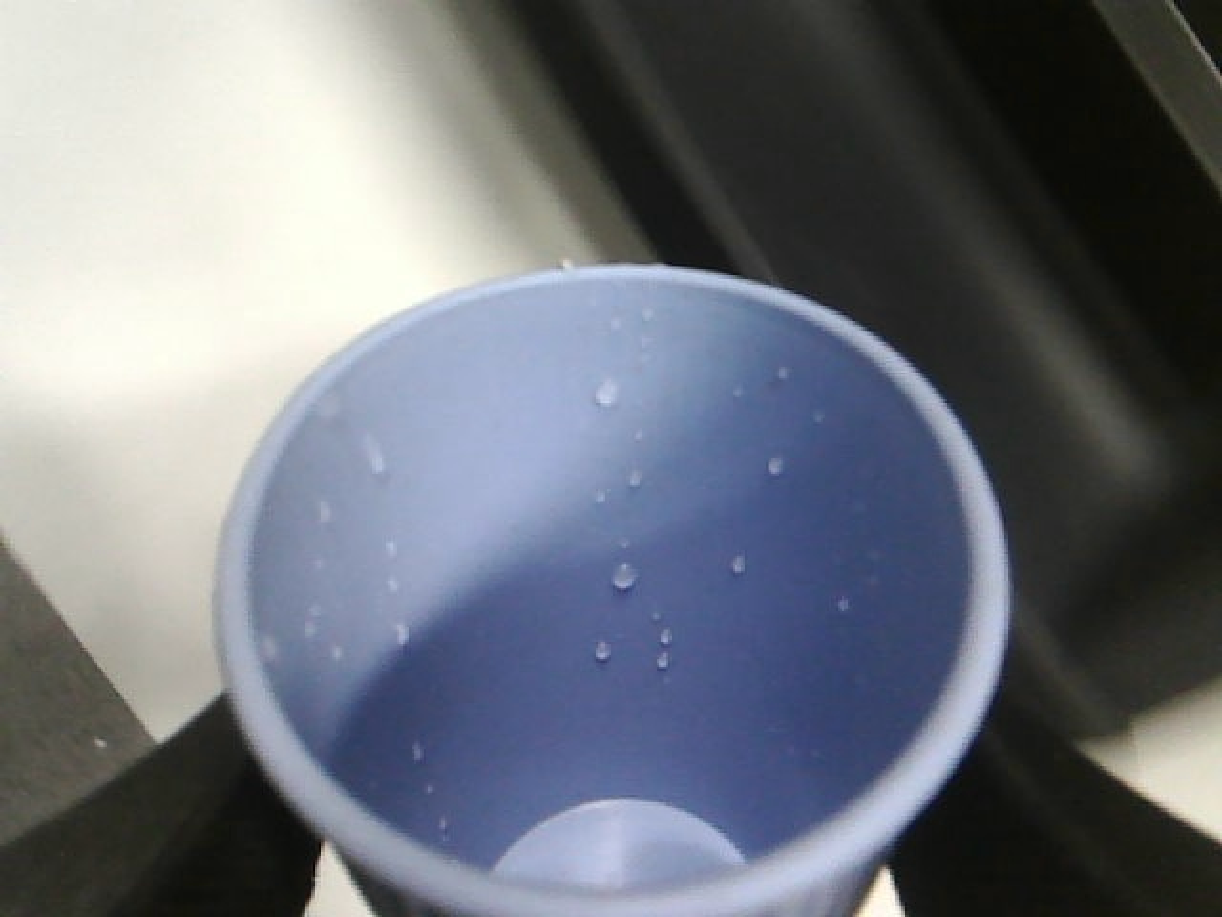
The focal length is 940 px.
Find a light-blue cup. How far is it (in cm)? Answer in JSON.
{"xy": [613, 593], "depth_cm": 14.8}
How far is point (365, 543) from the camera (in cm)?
11.9
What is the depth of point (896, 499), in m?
0.103
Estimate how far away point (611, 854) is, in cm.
16.6
